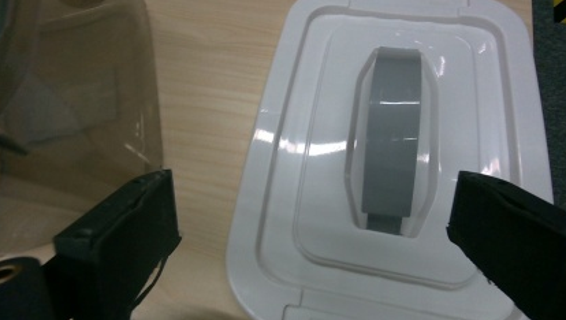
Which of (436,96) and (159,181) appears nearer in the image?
(159,181)

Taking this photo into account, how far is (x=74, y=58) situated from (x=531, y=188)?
32.5cm

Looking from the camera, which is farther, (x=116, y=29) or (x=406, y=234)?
(x=116, y=29)

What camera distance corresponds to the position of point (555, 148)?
796 mm

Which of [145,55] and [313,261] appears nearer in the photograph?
[313,261]

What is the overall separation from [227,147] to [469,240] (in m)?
0.149

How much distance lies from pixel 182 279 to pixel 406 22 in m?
0.234

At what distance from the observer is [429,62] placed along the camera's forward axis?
0.671ft

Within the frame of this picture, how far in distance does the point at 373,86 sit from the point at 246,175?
8.8 cm

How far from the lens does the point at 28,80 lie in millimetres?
233

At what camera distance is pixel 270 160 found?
7.16 inches

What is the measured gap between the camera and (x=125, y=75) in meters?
0.226

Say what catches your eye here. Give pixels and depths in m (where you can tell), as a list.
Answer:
- clear bin [71, 100]
- white lid [406, 167]: 0.144 m

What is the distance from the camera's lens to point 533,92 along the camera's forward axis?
18.3cm

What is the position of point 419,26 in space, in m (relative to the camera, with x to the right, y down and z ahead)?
(0.101, -0.099, 0.218)

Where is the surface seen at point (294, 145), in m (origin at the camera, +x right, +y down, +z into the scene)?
(0.007, -0.009, 0.186)

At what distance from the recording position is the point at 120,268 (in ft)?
0.208

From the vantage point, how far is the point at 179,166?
19.6 centimetres
